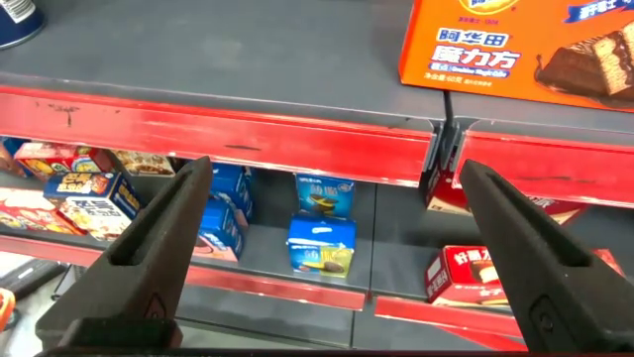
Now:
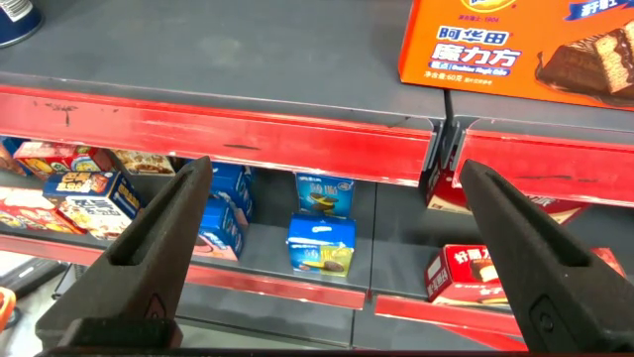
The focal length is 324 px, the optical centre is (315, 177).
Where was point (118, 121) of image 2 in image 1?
[119, 122]
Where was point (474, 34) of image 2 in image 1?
[473, 36]
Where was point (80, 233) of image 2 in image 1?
[80, 234]
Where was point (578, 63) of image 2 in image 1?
[576, 65]
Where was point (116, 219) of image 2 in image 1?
[116, 220]
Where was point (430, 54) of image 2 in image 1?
[430, 55]
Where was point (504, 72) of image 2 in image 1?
[504, 74]
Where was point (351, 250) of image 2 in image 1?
[351, 251]
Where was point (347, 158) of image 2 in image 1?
[347, 159]
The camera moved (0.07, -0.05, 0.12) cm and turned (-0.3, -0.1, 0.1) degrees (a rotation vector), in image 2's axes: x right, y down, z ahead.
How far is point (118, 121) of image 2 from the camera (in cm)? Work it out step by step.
Same point in image 1: (119, 122)
Lens distortion: small
With the camera's turn undone = (119, 122) rotated by (0.3, 0.1, -0.1) degrees = (119, 121)
Shift in x = 119 - 118 = 1 px, too small to triangulate
Depth by eye ≈ 23.6 cm
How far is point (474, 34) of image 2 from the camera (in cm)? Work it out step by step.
Same point in image 1: (473, 36)
Lens distortion: small
With the camera's turn undone = (473, 36) rotated by (0.3, 0.1, -0.1) degrees = (474, 34)
Shift in x = 474 - 474 = 0 px, too small to triangulate
Depth by eye ≈ 18.2 cm
